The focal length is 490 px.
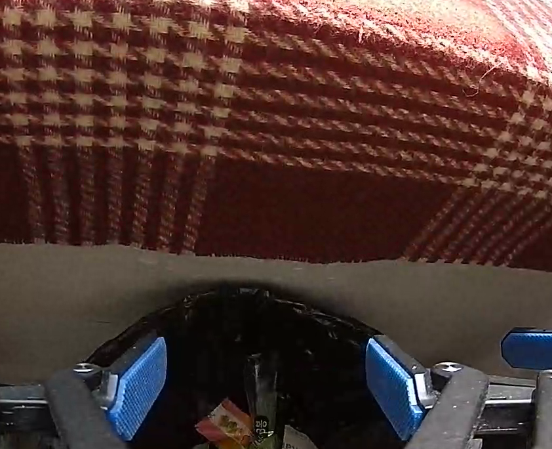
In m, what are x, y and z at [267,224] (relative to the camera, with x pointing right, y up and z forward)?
(-0.004, 0.000, 0.247)

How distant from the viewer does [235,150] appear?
204 millimetres

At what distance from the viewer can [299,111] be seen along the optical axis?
18.9 cm

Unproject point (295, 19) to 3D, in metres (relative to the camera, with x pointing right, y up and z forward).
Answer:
(0.007, 0.072, 0.161)

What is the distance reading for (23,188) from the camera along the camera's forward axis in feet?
0.668

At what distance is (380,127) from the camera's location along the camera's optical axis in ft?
0.661

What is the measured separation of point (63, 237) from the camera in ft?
0.776

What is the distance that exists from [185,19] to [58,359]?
0.480m

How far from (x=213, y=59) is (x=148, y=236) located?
0.112 m

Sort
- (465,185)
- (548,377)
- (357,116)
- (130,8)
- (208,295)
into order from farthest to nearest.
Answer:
1. (208,295)
2. (465,185)
3. (357,116)
4. (130,8)
5. (548,377)

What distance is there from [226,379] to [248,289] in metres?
0.108

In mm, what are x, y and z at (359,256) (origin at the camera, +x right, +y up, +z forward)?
(48, -18, 281)

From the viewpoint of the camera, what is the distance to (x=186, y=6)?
152 millimetres

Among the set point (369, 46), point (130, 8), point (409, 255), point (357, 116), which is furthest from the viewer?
point (409, 255)

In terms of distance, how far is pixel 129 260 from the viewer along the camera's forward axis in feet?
1.188

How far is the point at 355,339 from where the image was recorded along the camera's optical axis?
0.390 m

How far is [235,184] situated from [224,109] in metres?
0.045

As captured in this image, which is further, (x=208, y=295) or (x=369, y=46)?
(x=208, y=295)

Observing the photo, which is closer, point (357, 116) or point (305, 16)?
point (305, 16)

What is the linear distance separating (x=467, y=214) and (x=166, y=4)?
0.625ft

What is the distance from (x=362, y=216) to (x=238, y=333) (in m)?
0.201

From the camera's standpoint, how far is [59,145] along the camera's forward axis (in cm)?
18.8

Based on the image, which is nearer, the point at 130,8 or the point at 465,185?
the point at 130,8
